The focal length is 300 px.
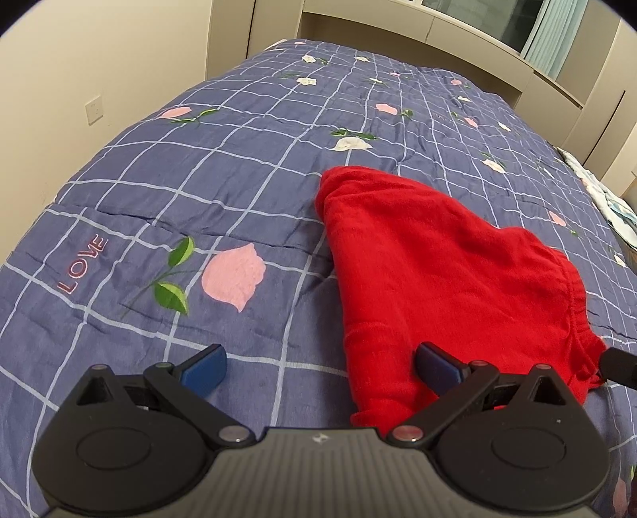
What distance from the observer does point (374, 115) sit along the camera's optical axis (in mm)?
417

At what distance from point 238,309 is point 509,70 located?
1881 millimetres

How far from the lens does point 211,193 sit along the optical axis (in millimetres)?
228

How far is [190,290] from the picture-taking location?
0.172 metres

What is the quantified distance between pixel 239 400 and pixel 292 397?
2.7 cm

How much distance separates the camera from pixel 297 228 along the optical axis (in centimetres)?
22.3

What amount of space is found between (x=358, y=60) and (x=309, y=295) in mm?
893

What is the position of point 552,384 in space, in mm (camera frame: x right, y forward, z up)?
(79, 73, -37)

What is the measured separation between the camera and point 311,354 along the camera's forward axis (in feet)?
0.528

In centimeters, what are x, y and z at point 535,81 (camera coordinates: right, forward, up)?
(125.0, 109.1, 114.5)

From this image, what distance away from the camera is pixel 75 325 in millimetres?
135

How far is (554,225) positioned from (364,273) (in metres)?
0.381

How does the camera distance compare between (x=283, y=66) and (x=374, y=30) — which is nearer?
(x=283, y=66)

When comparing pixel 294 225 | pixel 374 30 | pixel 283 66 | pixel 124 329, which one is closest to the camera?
pixel 124 329

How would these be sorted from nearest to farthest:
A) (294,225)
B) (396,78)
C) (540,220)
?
(294,225), (540,220), (396,78)

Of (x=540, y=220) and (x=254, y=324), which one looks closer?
(x=254, y=324)

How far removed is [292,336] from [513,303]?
15.6 cm

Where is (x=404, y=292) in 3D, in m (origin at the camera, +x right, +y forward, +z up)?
(0.046, 0.158, -0.009)

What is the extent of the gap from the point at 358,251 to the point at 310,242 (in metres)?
0.062

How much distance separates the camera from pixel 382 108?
1.475 feet

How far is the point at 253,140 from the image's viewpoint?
28.9 cm

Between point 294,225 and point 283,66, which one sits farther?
point 283,66

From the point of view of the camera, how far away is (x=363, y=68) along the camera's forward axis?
0.664 m
